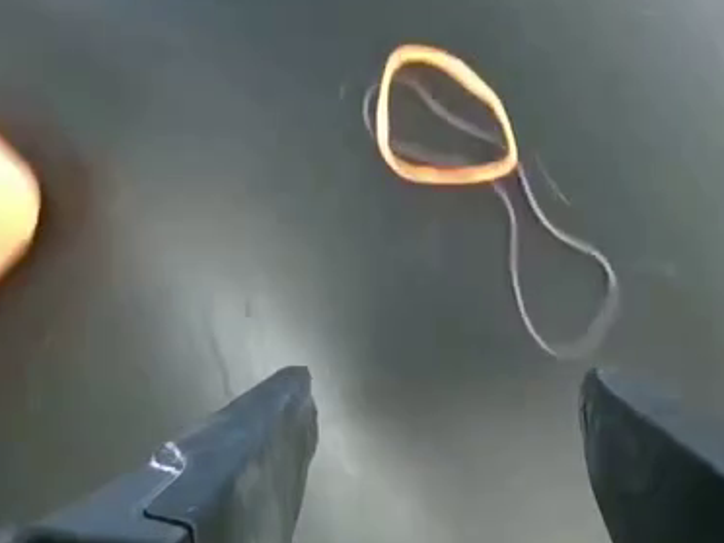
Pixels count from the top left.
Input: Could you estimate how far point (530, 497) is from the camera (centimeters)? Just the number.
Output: 27.2
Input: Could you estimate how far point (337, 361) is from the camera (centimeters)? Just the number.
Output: 28.5
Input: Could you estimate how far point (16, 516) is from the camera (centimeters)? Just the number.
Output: 29.4
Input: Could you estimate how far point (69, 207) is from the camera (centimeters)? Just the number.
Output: 30.2
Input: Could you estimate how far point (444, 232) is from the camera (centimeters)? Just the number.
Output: 28.4
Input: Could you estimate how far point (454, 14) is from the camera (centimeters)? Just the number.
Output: 29.1
